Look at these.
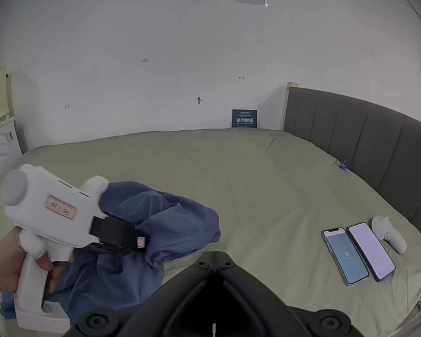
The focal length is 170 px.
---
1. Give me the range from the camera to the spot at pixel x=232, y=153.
69.1 centimetres.
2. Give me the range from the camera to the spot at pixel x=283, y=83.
103.7 centimetres.
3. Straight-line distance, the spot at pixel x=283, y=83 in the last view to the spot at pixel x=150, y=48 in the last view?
91.5 centimetres.
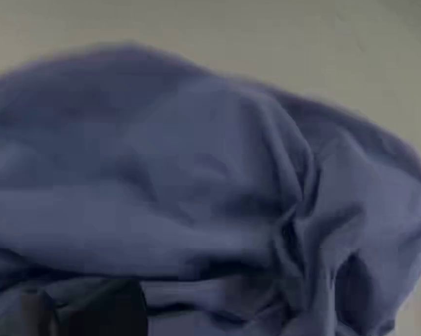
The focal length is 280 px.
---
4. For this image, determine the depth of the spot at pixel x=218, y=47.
26.5 centimetres.
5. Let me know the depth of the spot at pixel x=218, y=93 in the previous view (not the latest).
104.2 centimetres.
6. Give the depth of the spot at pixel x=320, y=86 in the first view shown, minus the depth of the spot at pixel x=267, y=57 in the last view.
79.3 centimetres.
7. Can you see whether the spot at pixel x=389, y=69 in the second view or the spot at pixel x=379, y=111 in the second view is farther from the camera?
The spot at pixel x=389, y=69 in the second view.
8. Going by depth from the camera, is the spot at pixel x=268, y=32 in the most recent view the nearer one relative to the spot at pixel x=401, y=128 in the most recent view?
No.
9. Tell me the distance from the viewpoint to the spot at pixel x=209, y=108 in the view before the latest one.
108.0 centimetres.
